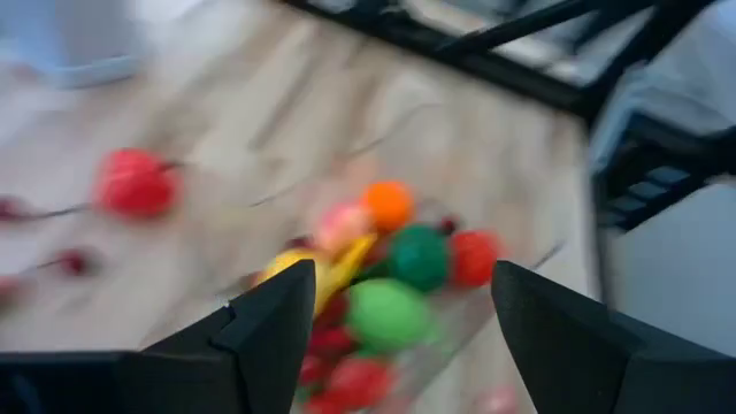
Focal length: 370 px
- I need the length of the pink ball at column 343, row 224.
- ~0.056 meters
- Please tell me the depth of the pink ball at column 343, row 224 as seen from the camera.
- ~0.318 meters
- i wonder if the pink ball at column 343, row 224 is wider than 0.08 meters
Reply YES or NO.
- NO
